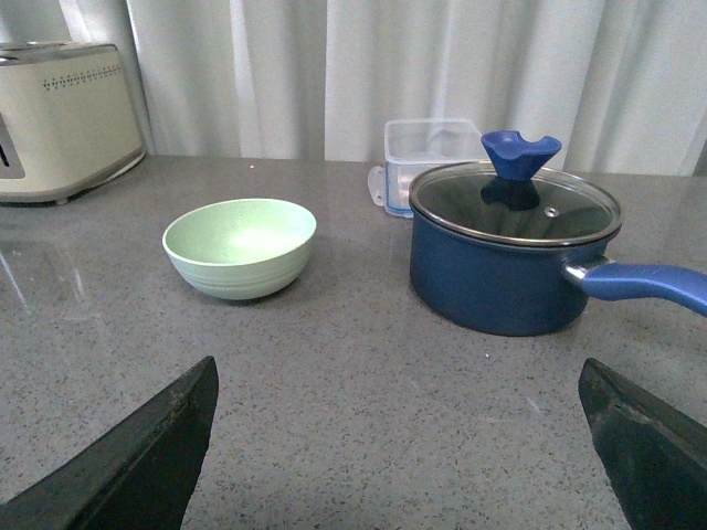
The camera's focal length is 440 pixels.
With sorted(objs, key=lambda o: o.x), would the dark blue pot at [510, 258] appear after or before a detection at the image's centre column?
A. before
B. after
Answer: B
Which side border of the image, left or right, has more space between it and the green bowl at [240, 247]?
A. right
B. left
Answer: A
